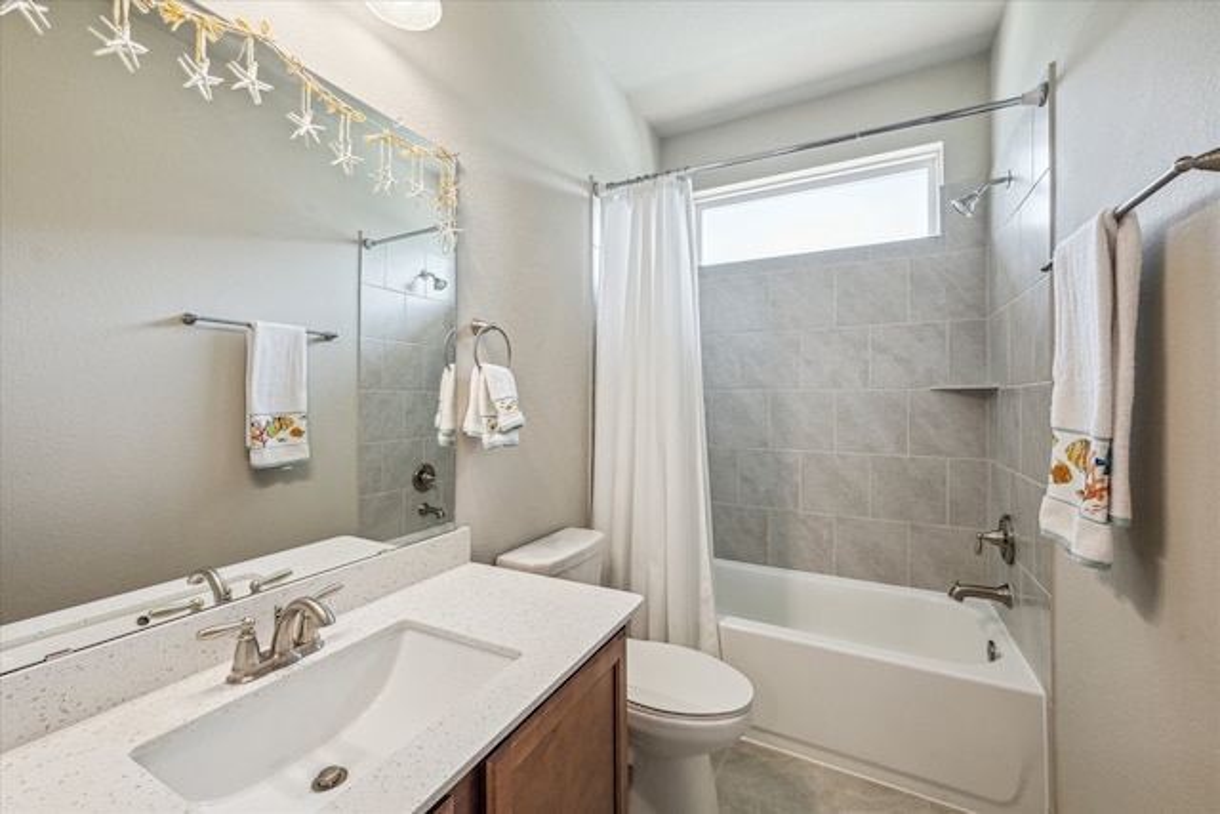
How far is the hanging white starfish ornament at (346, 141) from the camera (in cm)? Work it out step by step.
Endpoints: (346, 112), (346, 174)
Actual span ≈ 14.3 cm
Apparent span = 174 − 112 = 62 px
Focal length ≈ 480 px
Distance from the camera = focal length × actual span / apparent span = 480 × 14.3 / 62 = 110.7 cm
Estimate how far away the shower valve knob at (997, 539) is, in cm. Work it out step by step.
Endpoints: (1008, 513), (1008, 565)
Actual span ≈ 18.9 cm
Apparent span = 565 − 513 = 52 px
Distance from the camera = focal length × actual span / apparent span = 480 × 18.9 / 52 = 174.5 cm
